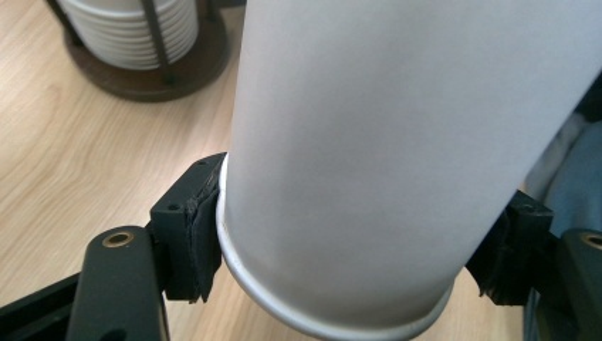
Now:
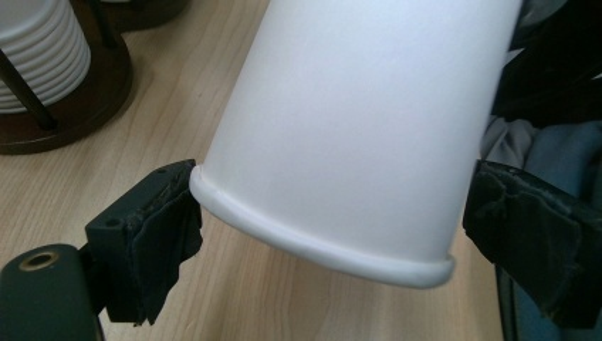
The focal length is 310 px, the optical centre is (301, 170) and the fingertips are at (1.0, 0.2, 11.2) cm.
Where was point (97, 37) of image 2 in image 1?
[204, 11]
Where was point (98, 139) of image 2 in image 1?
[200, 96]
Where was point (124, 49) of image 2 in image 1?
[220, 22]
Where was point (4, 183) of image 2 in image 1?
[135, 124]
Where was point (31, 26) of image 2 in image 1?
[174, 2]
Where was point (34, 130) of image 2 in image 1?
[158, 84]
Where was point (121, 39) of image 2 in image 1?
[218, 13]
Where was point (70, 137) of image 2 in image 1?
[181, 92]
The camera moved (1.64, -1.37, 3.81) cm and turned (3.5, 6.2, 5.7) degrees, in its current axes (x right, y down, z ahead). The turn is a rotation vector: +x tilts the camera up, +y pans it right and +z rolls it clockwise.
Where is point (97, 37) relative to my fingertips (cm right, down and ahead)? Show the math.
Same point in image 1: (204, 11)
Lens distortion: small
Without the rotation = (204, 11) rotated by (-3.5, -6.2, -5.7) degrees = (154, 40)
Disparity in x = 154 − 97 = 57 px
Pixels from centre = 154 − 301 = -147 px
Depth = (focal length × move right − pixels from centre × move ahead) / disparity = (310 × 1.64 − (-147) × 3.81) / 57 = (508.4 − (-560.07)) / 57 = 1068.47 / 57 = 18.7 cm
Right of the camera ≈ -12.4 cm
Down from the camera ≈ -8.2 cm
Offset = (right, down, depth) − fingertips = (-12.4, -8.2, 18.7) − (1.0, 0.2, 11.2) = (-13.4, -8.4, 7.5) cm
Between the fingers? no
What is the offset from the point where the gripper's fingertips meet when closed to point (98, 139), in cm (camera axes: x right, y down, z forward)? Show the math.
Same point in image 1: (200, 96)
Lens distortion: small
Without the rotation = (200, 96) rotated by (-3.5, -6.2, -5.7) degrees = (157, 125)
Disparity in x = 157 − 98 = 59 px
Pixels from centre = 157 − 301 = -144 px
Depth = (focal length × move right − pixels from centre × move ahead) / disparity = (310 × 1.64 − (-144) × 3.81) / 59 = (508.4 − (-548.64)) / 59 = 1057.04 / 59 = 17.9 cm
Right of the camera = (x − centre x) × depth / focal length = (98 − 301) × 17.9 / 310 = -11.7 cm
Down from the camera = (y − centre y) × depth / focal length = (139 − 170) × 17.9 / 310 = -1.8 cm
Offset = (right, down, depth) − fingertips = (-11.7, -1.8, 17.9) − (1.0, 0.2, 11.2) = (-12.7, -2.0, 6.7) cm
Between the fingers? no
